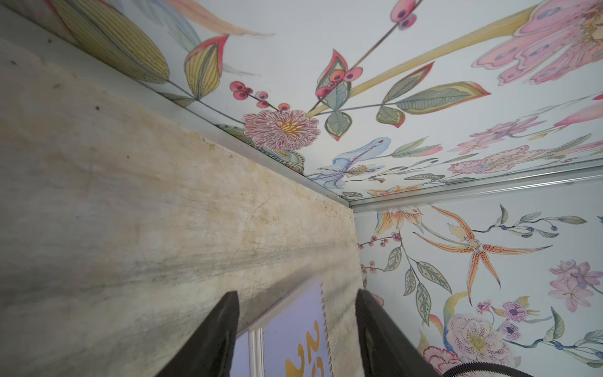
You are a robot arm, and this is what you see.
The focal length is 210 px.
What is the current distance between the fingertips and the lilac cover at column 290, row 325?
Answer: roughly 130 millimetres
